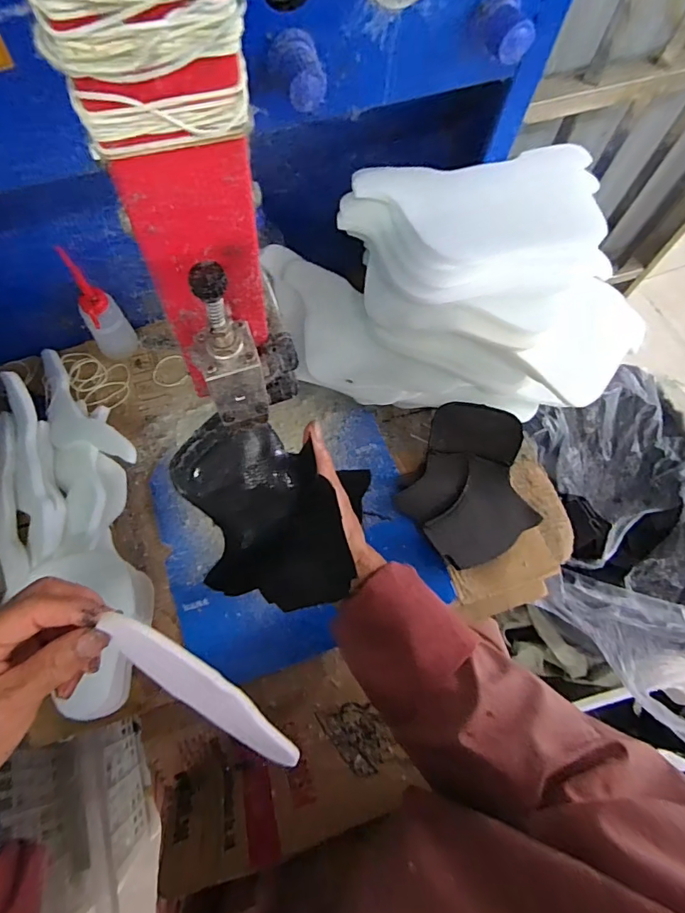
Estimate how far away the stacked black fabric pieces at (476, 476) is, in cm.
55.5
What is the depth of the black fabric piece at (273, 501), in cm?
41.5
